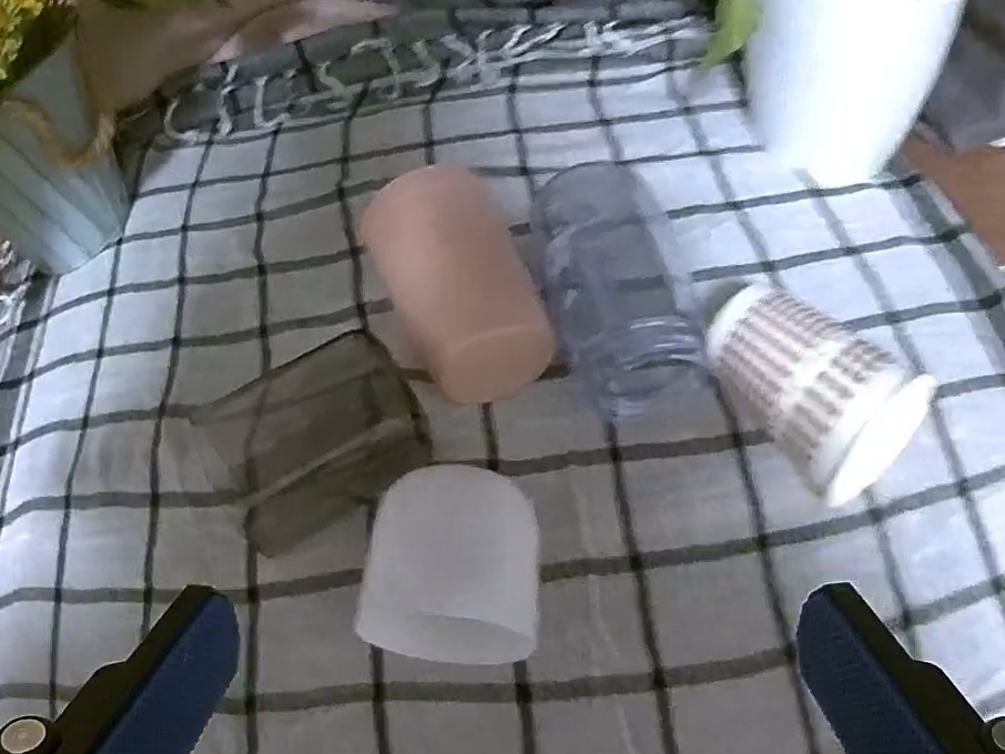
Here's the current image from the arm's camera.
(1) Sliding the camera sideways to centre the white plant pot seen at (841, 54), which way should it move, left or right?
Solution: Right.
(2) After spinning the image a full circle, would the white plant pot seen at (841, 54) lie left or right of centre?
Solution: Right.
